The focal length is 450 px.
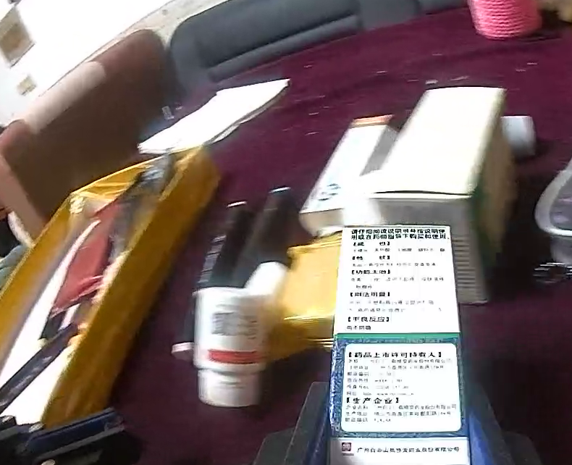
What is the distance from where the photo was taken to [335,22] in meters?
1.413

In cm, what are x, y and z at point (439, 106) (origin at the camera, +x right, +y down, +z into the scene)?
(8.0, -7.0, 22.4)

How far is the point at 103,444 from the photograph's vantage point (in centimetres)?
17.3

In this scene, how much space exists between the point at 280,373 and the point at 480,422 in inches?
6.14

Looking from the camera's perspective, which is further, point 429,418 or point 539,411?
point 539,411

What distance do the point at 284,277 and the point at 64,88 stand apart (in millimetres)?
1564

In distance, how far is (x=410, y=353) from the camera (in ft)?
0.367

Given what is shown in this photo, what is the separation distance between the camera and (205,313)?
21.7 centimetres

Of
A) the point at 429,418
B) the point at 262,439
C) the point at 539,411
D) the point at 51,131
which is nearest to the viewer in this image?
the point at 429,418

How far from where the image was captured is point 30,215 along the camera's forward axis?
4.406 feet

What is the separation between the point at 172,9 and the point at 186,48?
1.103ft

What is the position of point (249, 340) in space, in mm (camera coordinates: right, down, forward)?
(-19, 51, 210)

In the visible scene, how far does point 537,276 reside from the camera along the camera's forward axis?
0.197 meters

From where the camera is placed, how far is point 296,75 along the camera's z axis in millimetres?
633

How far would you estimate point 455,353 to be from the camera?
108mm

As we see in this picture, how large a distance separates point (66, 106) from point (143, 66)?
17.88 inches

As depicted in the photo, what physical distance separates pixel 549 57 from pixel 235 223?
13.74 inches

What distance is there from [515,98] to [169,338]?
1.112 feet

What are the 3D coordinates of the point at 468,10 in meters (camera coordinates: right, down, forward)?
(0.253, -0.345, 0.574)

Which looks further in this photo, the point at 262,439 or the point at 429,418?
the point at 262,439

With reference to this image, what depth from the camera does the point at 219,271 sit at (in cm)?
31.1

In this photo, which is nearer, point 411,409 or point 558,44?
point 411,409

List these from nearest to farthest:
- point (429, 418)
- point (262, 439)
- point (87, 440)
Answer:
point (429, 418)
point (87, 440)
point (262, 439)
